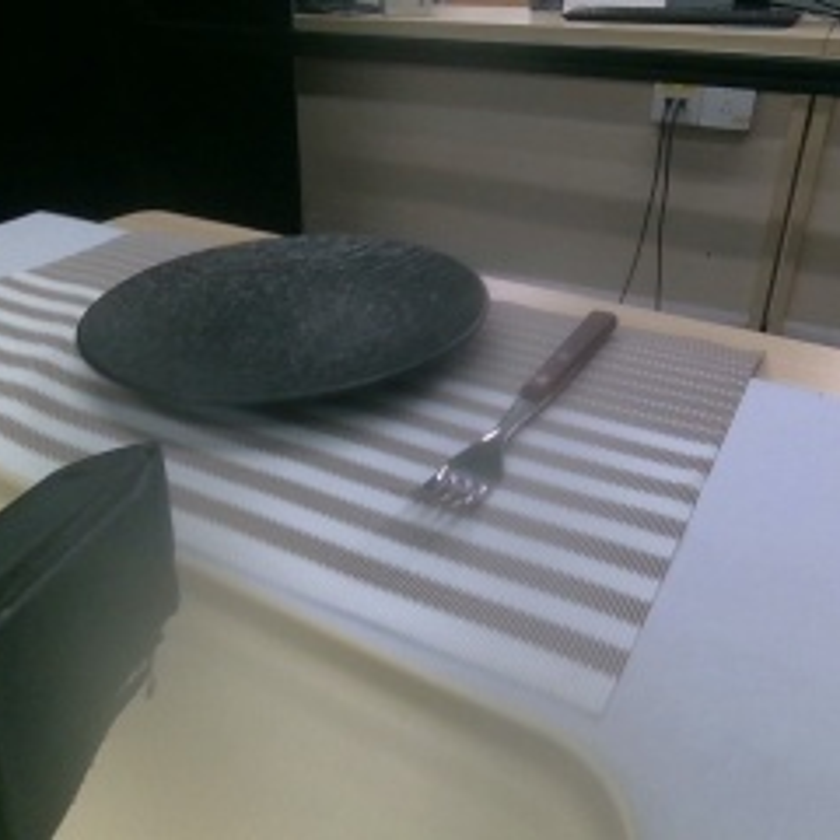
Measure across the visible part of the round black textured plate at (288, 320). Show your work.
True span ≈ 20.1 cm
Edge pixels: (82, 348), (484, 291)
Span in pixels = √((484 − 82)² + (348 − 291)²) = 406 px
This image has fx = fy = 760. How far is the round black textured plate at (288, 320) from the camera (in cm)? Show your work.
Depth = focal length × true span / span in pixels = 760 × 20.1 / 406 = 37.6 cm
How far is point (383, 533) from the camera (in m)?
0.27
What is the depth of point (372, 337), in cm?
39.1
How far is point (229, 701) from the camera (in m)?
0.21
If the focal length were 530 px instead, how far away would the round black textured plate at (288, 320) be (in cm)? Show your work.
Depth = focal length × true span / span in pixels = 530 × 20.1 / 406 = 26.2 cm
